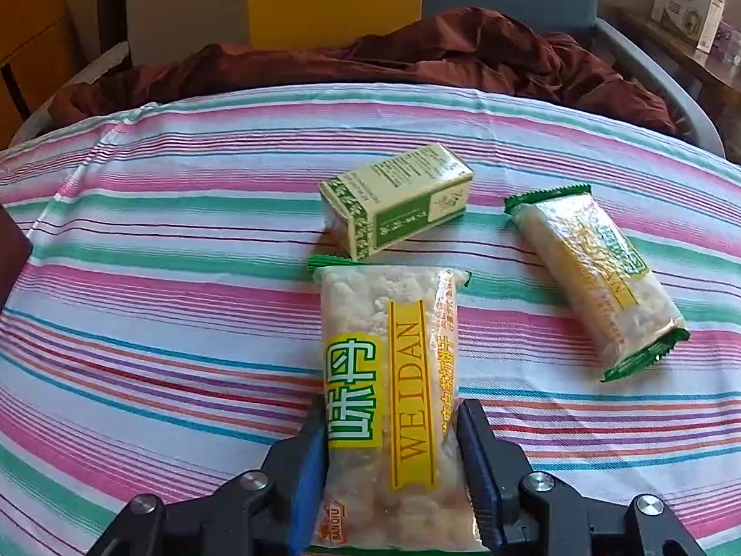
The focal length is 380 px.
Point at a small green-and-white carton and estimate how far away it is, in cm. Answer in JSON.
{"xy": [377, 204], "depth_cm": 16.0}
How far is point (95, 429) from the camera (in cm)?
12.4
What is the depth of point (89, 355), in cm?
14.3
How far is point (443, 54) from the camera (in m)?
0.354
